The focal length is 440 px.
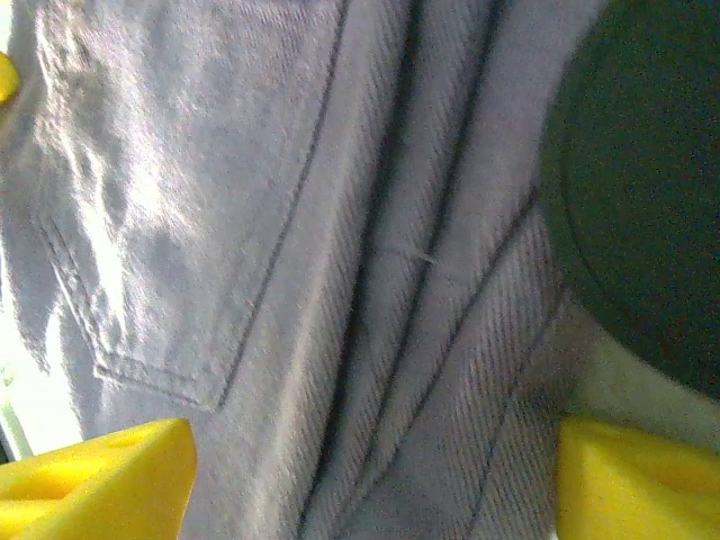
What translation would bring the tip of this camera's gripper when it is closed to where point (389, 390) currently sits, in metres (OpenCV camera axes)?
(0.005, -0.009, 0.003)

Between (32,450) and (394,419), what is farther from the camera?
(32,450)

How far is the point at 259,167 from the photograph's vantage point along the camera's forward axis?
0.119 m

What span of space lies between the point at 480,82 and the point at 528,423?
64mm

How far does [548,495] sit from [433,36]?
9.1 centimetres

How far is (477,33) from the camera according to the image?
0.256 ft

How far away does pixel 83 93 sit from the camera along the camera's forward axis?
157 millimetres

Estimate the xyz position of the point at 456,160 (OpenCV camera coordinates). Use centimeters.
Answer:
(1.8, -2.1, 8.5)

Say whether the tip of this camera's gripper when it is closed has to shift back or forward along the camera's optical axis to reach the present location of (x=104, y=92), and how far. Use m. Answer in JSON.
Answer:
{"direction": "forward", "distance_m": 0.058}

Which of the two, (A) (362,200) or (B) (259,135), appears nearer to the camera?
(A) (362,200)

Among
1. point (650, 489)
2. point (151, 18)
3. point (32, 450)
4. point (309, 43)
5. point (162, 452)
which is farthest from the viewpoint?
point (32, 450)

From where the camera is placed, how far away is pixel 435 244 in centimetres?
8.8

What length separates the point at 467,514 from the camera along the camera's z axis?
8.8cm

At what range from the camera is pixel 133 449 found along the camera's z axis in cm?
7.5

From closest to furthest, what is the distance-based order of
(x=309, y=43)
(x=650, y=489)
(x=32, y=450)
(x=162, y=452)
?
(x=650, y=489) < (x=162, y=452) < (x=309, y=43) < (x=32, y=450)

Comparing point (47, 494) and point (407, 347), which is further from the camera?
point (407, 347)

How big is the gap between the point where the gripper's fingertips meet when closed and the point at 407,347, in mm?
21

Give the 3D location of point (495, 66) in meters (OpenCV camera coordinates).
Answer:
(0.024, -0.037, 0.078)

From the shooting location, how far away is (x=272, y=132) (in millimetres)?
115

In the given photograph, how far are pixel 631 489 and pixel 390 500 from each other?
5.3 cm

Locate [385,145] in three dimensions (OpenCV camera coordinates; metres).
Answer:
(0.005, -0.025, 0.089)

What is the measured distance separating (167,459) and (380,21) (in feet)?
0.303

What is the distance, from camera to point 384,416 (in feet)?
0.320

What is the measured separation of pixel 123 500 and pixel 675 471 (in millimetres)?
89

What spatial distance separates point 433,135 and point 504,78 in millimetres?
16

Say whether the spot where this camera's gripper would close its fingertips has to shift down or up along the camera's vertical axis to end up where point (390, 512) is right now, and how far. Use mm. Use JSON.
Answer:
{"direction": "down", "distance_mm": 20}

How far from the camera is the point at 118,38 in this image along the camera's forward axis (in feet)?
0.469
